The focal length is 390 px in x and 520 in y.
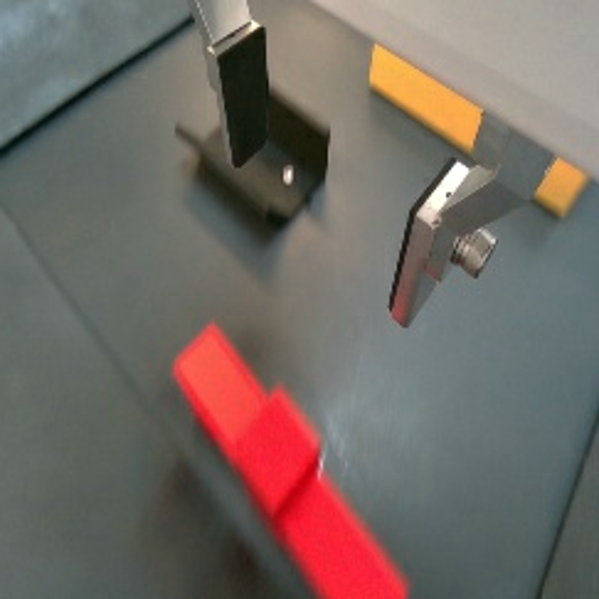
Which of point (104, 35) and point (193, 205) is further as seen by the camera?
point (104, 35)

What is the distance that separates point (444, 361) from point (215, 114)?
31.0 centimetres

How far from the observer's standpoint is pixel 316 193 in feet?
1.257

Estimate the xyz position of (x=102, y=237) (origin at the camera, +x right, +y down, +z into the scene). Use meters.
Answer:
(-0.185, -0.043, 0.357)

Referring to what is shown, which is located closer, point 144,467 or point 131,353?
point 144,467

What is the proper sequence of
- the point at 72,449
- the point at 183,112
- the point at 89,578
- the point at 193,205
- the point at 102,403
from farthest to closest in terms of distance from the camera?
the point at 183,112 > the point at 193,205 > the point at 102,403 > the point at 72,449 > the point at 89,578

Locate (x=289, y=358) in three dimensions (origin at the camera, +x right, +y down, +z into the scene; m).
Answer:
(-0.008, 0.036, 0.311)

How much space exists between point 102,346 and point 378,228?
25.5 centimetres

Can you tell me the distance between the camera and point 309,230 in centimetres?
36.4

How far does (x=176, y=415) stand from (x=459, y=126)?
34.7 centimetres

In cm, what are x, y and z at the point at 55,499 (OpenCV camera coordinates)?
(-13.0, 8.0, 20.3)

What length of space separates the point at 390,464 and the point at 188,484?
5.59 inches

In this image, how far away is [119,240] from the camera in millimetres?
356

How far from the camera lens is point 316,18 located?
50.9 cm

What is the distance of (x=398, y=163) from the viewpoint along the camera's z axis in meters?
0.401

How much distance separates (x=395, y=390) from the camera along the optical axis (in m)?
0.301

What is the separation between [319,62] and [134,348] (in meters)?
0.334

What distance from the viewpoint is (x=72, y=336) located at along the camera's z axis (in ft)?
0.962

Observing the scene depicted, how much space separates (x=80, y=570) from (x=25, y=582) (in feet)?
0.071

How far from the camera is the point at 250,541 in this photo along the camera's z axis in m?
0.258

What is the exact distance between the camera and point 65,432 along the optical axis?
0.234 meters

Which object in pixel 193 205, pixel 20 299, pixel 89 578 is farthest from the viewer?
pixel 193 205
